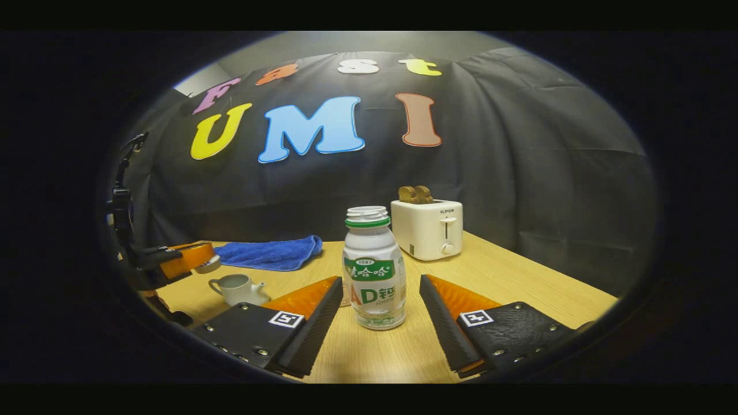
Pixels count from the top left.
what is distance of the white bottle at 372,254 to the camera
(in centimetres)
16.2

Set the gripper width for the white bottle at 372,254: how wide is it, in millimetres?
57

